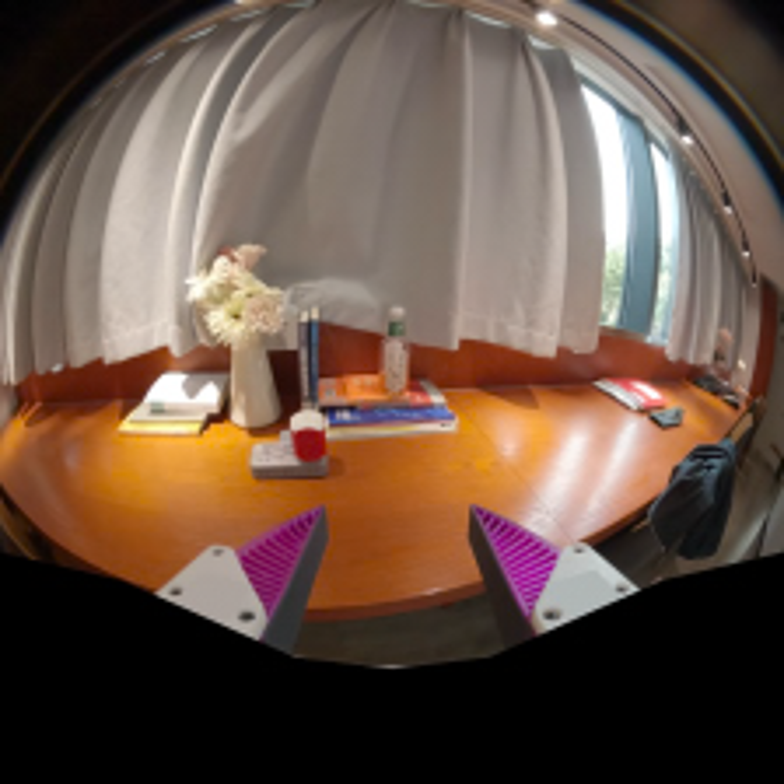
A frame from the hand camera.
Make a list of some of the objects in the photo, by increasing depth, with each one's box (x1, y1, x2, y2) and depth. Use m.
red cup: [290, 410, 326, 462], 0.470 m
book: [119, 416, 206, 438], 0.569 m
book: [126, 402, 206, 424], 0.581 m
white vase: [231, 336, 280, 427], 0.618 m
book: [140, 371, 228, 413], 0.632 m
clear plastic bottle: [382, 304, 410, 396], 0.665 m
book: [326, 406, 455, 427], 0.671 m
book: [318, 374, 444, 410], 0.728 m
book: [595, 378, 665, 410], 0.879 m

